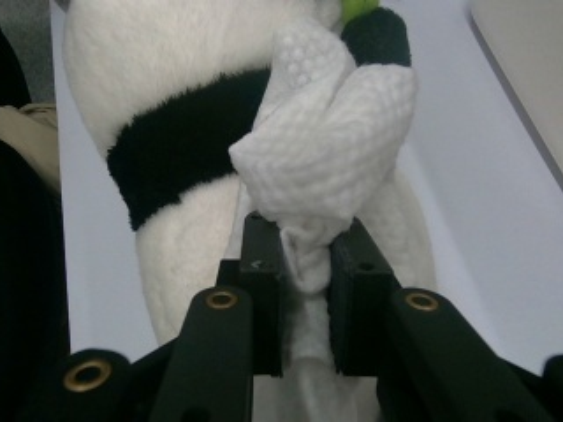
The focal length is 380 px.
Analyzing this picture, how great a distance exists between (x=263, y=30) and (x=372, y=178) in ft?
0.26

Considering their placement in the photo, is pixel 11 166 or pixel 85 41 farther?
pixel 11 166

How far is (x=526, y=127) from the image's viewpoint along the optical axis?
27.8 cm

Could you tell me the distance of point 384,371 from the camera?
7.7 cm

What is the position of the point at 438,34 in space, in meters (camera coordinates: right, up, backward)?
(0.126, 0.142, -0.313)

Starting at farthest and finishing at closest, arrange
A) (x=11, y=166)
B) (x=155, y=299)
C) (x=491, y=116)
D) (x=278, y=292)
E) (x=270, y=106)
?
(x=11, y=166), (x=491, y=116), (x=155, y=299), (x=270, y=106), (x=278, y=292)

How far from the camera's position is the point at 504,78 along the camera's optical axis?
0.972 feet

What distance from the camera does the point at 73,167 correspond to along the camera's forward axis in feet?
0.80

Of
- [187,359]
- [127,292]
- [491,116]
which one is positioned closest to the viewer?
[187,359]

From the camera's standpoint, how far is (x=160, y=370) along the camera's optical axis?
0.06 m

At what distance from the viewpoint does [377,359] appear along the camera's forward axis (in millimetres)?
80

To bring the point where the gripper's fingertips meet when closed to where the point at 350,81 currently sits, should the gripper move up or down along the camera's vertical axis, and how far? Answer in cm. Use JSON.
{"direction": "up", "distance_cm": 4.0}

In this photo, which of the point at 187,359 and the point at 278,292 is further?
the point at 278,292

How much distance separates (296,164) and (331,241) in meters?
0.02

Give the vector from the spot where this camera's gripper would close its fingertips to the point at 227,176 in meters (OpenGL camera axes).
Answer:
(-0.022, 0.021, -0.023)

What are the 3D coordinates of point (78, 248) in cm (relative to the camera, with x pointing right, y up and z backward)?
(-12.3, -2.3, -22.2)

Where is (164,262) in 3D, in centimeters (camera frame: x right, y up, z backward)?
(-3.8, -1.7, -12.3)

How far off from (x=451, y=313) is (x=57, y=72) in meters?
0.31

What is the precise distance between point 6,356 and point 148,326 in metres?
0.14

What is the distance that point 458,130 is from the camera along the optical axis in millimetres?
274

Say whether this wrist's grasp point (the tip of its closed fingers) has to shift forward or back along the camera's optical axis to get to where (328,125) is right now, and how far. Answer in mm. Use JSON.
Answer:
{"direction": "back", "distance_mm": 24}

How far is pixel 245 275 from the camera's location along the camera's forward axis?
76 mm

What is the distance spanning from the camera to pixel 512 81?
11.08 inches

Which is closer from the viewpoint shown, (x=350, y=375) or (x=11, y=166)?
(x=350, y=375)

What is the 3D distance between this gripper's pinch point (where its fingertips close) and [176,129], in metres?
0.06

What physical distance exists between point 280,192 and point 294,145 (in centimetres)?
1.1

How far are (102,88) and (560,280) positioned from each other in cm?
26.4
